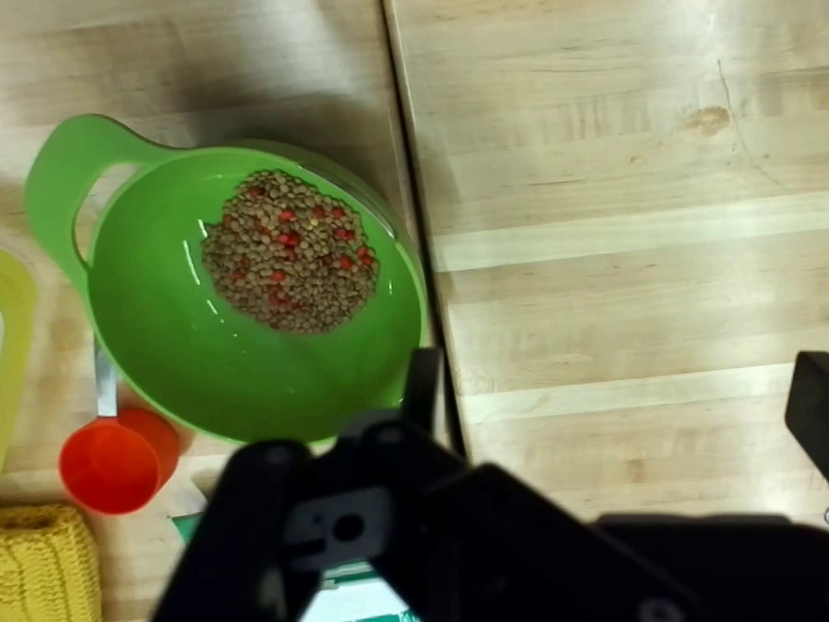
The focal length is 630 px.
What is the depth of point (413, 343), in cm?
37.5
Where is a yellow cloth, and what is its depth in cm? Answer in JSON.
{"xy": [25, 575], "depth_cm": 50.2}
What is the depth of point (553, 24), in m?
0.367
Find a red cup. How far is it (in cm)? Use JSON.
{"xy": [117, 456], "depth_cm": 48.1}
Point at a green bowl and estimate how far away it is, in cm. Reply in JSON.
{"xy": [251, 383], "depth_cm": 42.2}
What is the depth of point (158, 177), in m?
0.327
